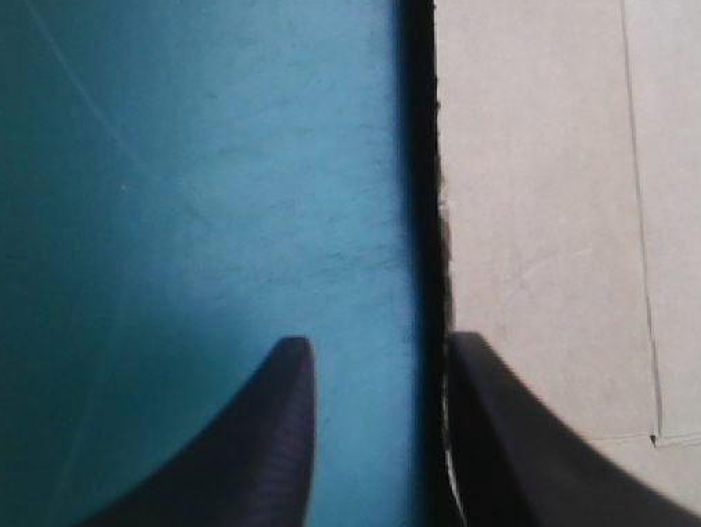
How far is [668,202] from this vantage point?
290 millimetres

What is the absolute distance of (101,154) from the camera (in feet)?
0.72

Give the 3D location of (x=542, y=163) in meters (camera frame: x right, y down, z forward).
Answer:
(0.078, -0.040, 0.272)

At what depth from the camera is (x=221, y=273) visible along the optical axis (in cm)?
23.2

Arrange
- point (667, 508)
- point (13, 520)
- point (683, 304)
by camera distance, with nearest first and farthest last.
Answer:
point (667, 508) < point (13, 520) < point (683, 304)

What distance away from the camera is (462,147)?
261 mm

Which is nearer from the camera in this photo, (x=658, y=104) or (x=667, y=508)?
(x=667, y=508)

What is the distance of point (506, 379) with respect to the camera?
0.10 metres

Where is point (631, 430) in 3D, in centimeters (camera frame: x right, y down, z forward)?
(11.3, 6.7, 27.9)

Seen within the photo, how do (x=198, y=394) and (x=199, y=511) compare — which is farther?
(x=198, y=394)

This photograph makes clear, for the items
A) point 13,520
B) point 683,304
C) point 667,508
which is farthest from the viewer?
point 683,304

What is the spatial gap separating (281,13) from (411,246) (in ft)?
0.32

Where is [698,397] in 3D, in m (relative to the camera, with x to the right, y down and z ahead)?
(0.146, 0.056, 0.290)

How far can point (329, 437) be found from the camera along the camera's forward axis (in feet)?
0.79

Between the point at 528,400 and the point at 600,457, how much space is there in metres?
0.01

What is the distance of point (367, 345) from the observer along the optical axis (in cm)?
24.7

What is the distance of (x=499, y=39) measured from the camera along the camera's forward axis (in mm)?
269

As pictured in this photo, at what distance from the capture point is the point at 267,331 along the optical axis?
0.776 ft

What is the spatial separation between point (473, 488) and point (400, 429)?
0.15 meters

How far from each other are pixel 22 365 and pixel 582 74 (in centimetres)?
23.4

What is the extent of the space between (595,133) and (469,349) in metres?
0.20

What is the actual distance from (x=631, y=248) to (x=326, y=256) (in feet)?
0.43
